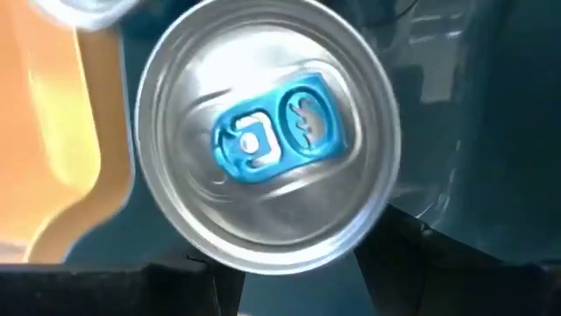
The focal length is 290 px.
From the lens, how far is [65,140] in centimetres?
26.9

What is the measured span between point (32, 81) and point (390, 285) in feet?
1.087

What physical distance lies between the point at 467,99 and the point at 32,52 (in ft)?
1.129

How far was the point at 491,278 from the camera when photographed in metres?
0.044

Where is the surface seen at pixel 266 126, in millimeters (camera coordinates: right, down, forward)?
(-2, -6, 63)

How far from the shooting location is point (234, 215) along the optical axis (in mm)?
66

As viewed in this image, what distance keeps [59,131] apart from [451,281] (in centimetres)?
32.8

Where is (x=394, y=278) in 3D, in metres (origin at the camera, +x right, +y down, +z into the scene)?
(0.030, 0.031, 0.073)

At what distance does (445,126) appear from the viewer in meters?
0.146

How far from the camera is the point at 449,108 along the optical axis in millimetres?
145

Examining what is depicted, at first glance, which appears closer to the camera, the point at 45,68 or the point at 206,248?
the point at 206,248

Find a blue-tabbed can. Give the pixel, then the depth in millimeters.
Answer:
(266, 140), 63 millimeters

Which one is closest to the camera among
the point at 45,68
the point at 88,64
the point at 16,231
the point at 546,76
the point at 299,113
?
the point at 299,113

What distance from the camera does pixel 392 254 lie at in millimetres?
73

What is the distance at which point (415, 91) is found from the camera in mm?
149

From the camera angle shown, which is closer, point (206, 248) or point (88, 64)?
point (206, 248)

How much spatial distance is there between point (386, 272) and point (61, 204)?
10.82 inches

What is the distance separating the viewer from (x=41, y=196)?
24.9 centimetres
